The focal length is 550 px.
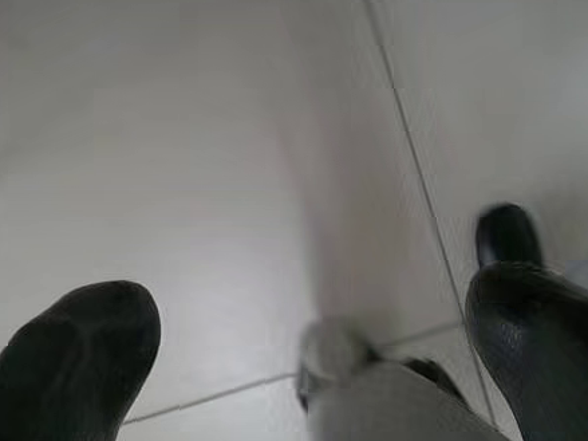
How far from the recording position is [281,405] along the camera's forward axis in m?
0.598

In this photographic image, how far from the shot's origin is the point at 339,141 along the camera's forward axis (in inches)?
23.97

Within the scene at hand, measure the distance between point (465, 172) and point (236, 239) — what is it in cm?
26.5

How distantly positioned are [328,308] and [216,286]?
0.416 feet

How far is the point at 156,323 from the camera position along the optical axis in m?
0.099

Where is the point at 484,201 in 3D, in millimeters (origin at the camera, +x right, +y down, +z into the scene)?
(210, -20, 617)

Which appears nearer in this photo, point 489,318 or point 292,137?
point 489,318

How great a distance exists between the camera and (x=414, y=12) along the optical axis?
0.619 metres

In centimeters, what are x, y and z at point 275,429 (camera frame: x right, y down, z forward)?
(-2.1, 23.2, 59.7)

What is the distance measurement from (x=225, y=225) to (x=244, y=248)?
33 millimetres

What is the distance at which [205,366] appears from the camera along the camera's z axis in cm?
59.6

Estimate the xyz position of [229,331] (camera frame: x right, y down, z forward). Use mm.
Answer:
(-72, 123, 599)

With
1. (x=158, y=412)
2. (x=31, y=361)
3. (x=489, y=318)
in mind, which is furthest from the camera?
(x=158, y=412)

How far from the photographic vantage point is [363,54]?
613mm

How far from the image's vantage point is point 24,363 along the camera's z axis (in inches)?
2.61

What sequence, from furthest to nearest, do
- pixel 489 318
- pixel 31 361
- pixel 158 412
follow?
pixel 158 412, pixel 489 318, pixel 31 361

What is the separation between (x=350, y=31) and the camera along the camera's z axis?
0.612m

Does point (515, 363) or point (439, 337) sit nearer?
point (515, 363)

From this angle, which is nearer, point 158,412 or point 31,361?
point 31,361

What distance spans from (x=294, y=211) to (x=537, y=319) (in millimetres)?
525

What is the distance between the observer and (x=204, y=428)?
593 millimetres

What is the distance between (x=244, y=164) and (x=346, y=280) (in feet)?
0.561

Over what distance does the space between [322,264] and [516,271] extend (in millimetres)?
513
